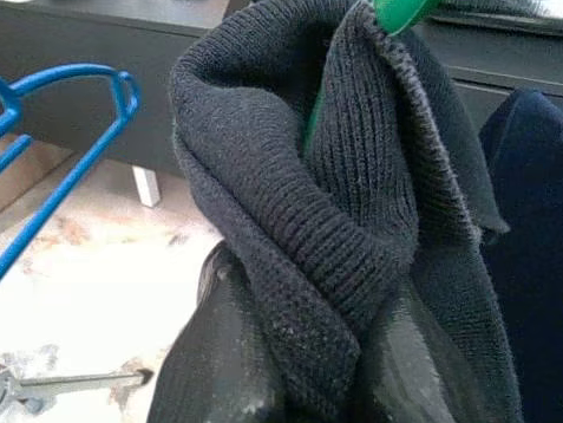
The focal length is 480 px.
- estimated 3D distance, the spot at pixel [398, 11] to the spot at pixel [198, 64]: 39 millimeters
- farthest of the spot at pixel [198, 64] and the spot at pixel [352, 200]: the spot at pixel [198, 64]
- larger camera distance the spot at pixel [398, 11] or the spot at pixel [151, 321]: the spot at pixel [151, 321]
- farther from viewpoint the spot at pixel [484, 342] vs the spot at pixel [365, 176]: the spot at pixel [484, 342]
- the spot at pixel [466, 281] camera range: 95 millimeters
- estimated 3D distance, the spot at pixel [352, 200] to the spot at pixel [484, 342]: 53 millimeters
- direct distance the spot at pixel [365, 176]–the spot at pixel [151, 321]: 967 millimeters
